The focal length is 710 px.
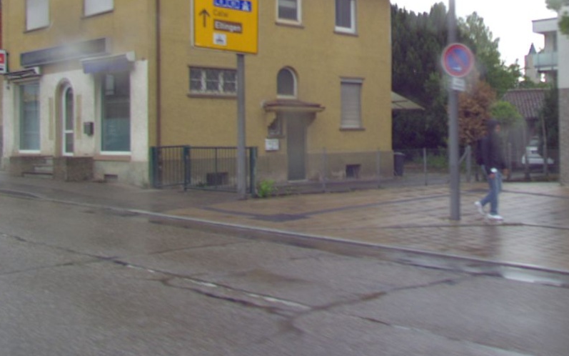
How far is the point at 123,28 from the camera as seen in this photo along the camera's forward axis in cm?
1967

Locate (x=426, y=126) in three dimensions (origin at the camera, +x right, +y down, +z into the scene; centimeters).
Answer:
(700, -242, 3439)

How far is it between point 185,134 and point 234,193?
2.08 meters

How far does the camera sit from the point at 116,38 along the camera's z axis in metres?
20.0

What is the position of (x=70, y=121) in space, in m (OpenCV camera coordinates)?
(-6.68, -1.75, 23.33)

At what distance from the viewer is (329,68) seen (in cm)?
2349

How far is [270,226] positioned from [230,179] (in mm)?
8356

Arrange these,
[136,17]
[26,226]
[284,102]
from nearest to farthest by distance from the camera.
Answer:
[26,226], [136,17], [284,102]

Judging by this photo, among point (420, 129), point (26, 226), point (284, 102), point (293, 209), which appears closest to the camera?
point (26, 226)

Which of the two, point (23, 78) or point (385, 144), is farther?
point (385, 144)

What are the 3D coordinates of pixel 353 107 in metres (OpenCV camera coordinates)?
(2.40, -2.37, 24.53)

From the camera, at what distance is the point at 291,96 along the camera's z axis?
77.0ft

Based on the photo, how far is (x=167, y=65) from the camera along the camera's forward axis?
19.3 meters

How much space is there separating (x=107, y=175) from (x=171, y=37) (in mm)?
4167

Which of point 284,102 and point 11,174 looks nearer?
point 284,102

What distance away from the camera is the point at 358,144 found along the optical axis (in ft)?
80.5

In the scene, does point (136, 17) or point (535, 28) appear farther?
point (535, 28)

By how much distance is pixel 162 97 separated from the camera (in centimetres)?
1933

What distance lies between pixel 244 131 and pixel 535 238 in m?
11.8

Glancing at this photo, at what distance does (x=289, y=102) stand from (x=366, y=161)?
3.99m

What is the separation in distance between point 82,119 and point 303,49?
22.7ft

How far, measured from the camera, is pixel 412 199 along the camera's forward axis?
1664 centimetres

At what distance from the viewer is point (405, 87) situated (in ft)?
118
